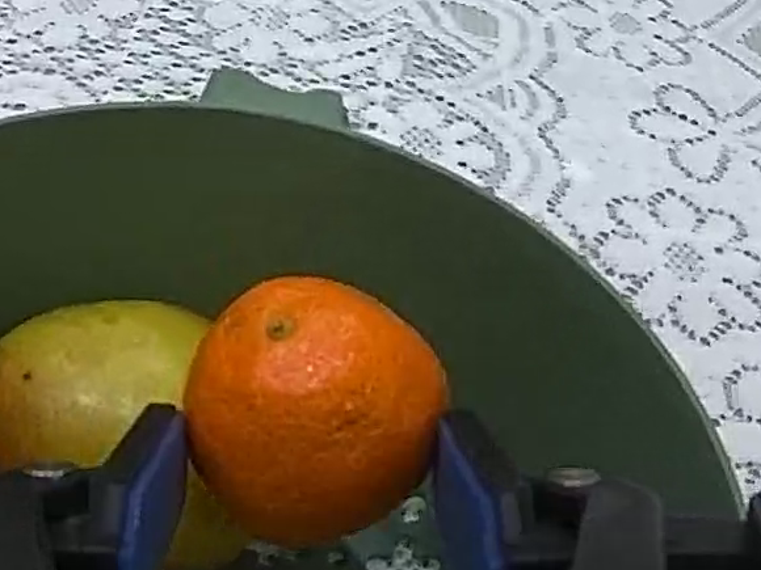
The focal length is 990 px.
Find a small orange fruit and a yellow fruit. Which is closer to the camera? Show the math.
Small orange fruit: pixel (316, 395), depth ≈ 13.6 cm
Yellow fruit: pixel (62, 383), depth ≈ 18.5 cm
Comparison: 13.6 < 18.5
Closer to the camera: small orange fruit
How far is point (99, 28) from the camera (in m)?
0.37
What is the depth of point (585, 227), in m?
0.31
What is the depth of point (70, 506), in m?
0.10
